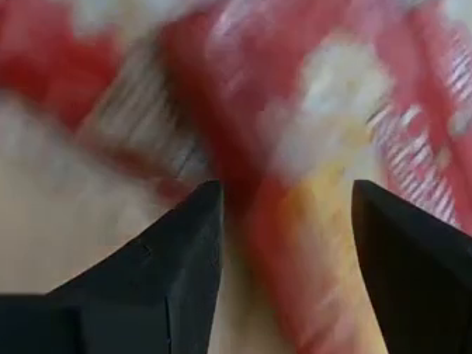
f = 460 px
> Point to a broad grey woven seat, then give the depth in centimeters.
No broad grey woven seat in view, so I can't say.
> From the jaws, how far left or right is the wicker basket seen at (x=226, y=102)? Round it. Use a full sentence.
The camera can't see the wicker basket from here.
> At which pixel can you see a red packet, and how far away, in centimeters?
(x=394, y=131), 15 centimeters
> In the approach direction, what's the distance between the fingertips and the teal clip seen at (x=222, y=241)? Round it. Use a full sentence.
I don't see any teal clip in this image.
